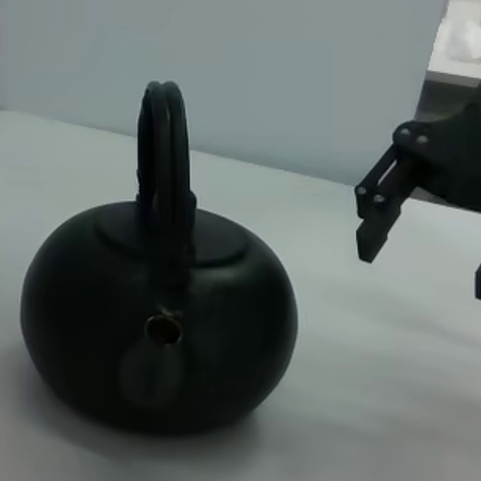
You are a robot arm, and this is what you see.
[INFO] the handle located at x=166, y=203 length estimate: 8 cm
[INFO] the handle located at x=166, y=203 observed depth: 40 cm
